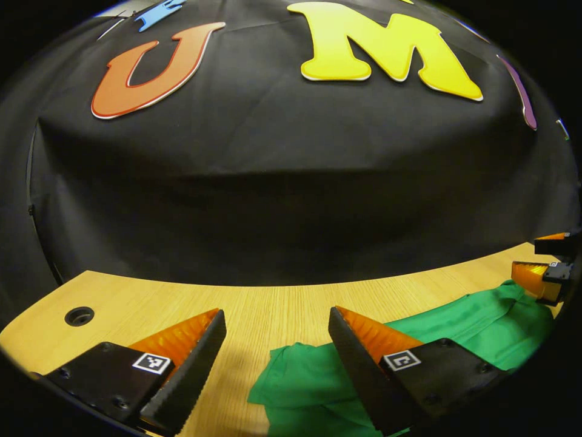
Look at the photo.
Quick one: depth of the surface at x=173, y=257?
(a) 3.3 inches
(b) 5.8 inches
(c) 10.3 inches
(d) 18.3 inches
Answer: (c)
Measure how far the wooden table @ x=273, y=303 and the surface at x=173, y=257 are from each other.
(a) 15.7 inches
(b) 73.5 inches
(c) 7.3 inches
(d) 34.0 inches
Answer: (c)
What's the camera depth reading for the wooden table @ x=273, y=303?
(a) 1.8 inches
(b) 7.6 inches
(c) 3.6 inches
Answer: (b)
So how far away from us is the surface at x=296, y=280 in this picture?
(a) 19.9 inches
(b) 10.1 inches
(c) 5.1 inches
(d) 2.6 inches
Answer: (b)
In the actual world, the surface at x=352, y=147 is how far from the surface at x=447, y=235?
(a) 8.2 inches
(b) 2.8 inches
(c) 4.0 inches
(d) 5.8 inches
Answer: (a)
